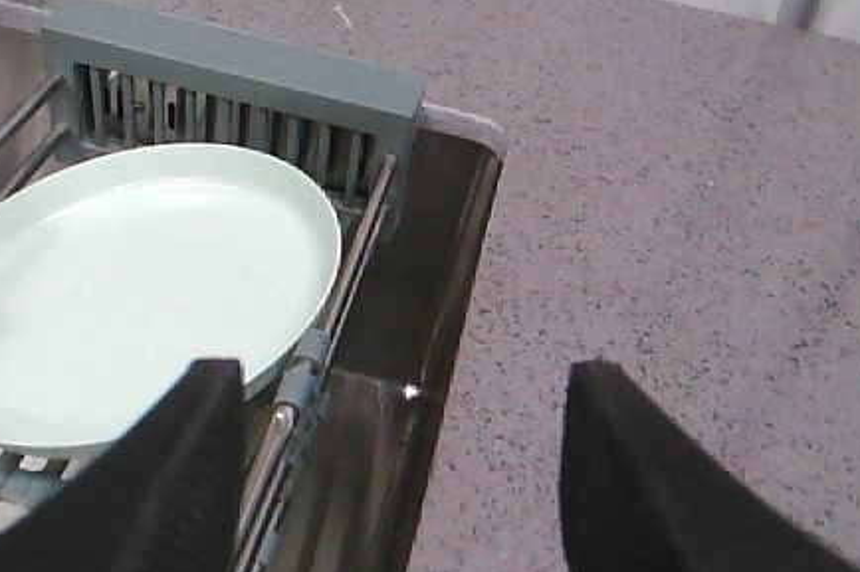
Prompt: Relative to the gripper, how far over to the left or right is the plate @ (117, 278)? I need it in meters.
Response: Left by 0.127 m.

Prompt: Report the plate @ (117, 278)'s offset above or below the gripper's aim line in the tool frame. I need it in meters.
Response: Down by 0.127 m.

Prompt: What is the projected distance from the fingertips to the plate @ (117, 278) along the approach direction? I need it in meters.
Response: 0.303 m.

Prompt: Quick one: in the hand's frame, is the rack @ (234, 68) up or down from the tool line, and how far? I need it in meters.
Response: Down by 0.049 m.

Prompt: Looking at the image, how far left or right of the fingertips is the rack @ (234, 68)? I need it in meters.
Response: Left by 0.080 m.

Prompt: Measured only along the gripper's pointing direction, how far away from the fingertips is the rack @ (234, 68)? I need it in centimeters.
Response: 37.9 cm.

